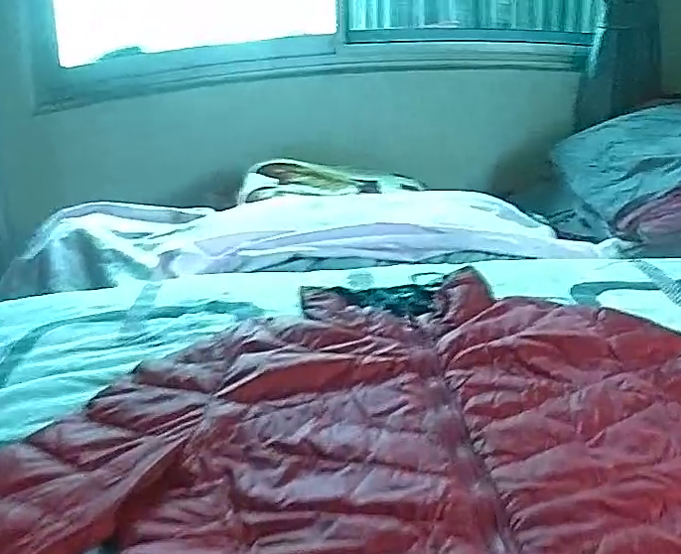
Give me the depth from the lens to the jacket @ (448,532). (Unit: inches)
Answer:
16 inches
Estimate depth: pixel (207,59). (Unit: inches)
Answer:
75 inches
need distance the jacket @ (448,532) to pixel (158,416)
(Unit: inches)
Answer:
9 inches
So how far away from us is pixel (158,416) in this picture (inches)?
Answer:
20 inches
